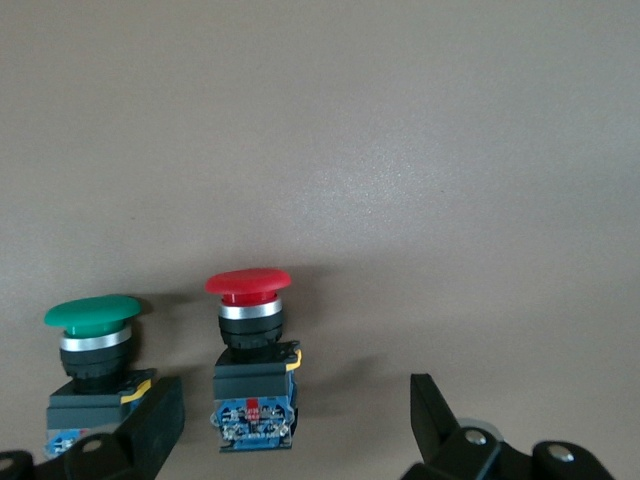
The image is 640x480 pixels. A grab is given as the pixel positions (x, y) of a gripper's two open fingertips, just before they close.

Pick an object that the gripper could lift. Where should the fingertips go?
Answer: [[53, 361], [169, 357]]

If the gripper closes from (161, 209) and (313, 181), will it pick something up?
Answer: No

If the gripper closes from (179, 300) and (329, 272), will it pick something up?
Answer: Yes

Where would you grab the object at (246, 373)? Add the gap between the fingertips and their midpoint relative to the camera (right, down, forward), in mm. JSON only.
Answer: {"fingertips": [[202, 354], [322, 349]], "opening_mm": 60, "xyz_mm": [-30, 55, 192]}

